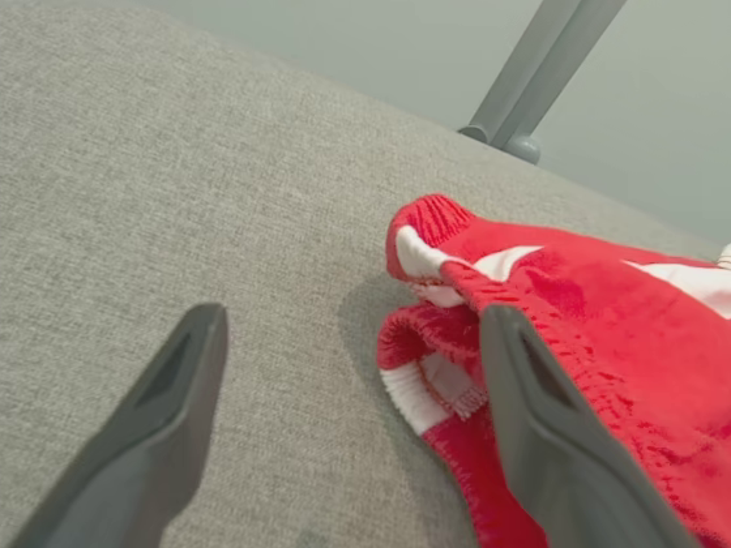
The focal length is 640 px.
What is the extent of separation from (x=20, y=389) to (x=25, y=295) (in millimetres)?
29

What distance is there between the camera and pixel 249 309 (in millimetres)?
190

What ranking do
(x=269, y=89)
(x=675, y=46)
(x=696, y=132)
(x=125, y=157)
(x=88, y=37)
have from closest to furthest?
1. (x=125, y=157)
2. (x=88, y=37)
3. (x=269, y=89)
4. (x=675, y=46)
5. (x=696, y=132)

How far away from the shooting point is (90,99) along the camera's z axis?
0.231 m

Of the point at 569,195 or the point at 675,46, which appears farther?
the point at 675,46

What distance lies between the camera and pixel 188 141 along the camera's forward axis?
235 mm

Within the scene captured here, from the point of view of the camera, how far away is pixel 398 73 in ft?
2.056

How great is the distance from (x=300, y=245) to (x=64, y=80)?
0.113 m

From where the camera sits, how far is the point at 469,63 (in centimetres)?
61.6

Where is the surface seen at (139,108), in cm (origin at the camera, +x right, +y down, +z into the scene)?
(-8.6, -6.4, 23.8)

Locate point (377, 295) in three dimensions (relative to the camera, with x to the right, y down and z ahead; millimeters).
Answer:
(4, 7, 215)

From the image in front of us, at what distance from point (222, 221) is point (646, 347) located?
5.42 inches

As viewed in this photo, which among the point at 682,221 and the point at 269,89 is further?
the point at 682,221

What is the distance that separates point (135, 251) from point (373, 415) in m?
0.087

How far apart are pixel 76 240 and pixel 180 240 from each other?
31 millimetres

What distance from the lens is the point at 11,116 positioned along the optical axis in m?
0.208

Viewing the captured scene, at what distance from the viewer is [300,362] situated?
18.4 centimetres

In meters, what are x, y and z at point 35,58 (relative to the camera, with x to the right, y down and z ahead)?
(-0.126, -0.084, 0.237)

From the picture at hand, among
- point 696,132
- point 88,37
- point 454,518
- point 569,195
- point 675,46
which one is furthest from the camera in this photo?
point 696,132

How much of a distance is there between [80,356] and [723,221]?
2.406 ft

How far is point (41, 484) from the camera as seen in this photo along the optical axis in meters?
0.135

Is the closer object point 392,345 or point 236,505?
point 236,505

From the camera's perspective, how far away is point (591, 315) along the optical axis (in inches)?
7.17
